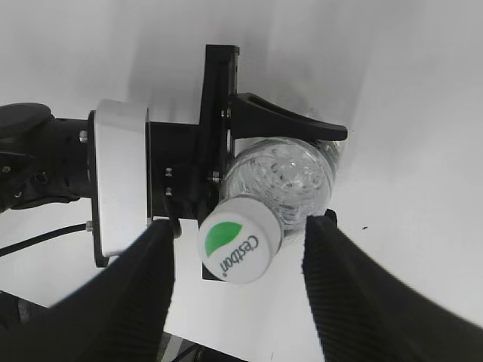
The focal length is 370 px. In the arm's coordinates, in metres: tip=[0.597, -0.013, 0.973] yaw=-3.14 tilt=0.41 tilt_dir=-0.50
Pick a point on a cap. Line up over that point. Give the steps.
Cap: pixel (239, 239)
Where the gripper would land: (256, 225)
Error right in the picture ~ -0.006 m
Error up in the picture ~ -0.006 m
Picture right, in the arm's axes = (cos(yaw), sin(yaw)) = (cos(-3.14), sin(-3.14)) = (-1.000, -0.002)
Picture up, in the arm's axes = (-sin(yaw), cos(yaw)) = (0.002, -1.000)
Move = error right * picture right + error up * picture up = -0.006 * (-1.000, -0.002) + (-0.006) * (0.002, -1.000) = (0.006, 0.006) m
Target = tip + move = (0.597, -0.013) + (0.006, 0.006) = (0.603, -0.007) m
Length of the move = sqrt(0.006**2 + 0.006**2) = 0.008 m
Already lined up (within 0.02 m)? 0.008 < 0.02, so yes
